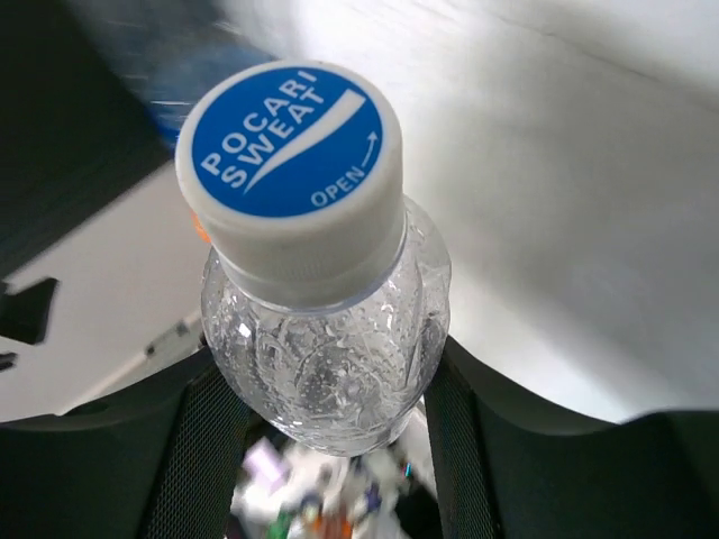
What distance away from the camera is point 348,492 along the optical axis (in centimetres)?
111.5

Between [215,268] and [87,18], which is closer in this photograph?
[215,268]

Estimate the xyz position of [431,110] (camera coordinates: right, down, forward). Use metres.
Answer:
(0.022, -0.052, 0.137)

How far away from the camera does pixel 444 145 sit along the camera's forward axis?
14.2 centimetres

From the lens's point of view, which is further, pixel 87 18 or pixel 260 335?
pixel 87 18

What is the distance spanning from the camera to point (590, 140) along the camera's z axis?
3.77 inches

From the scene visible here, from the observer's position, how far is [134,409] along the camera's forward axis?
7.3 cm

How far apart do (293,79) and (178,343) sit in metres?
0.925

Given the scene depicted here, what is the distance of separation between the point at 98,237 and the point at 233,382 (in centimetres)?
76.5

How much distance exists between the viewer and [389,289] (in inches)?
3.35

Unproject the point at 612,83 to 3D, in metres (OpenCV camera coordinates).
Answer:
(0.049, -0.037, 0.084)

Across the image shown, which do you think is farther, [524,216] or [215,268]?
[524,216]

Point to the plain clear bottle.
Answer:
(326,354)

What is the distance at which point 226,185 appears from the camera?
0.203 feet

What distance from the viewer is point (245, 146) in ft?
0.213

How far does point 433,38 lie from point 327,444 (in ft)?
0.356

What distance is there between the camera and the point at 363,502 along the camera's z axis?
1.090 metres

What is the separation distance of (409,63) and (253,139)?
0.277ft
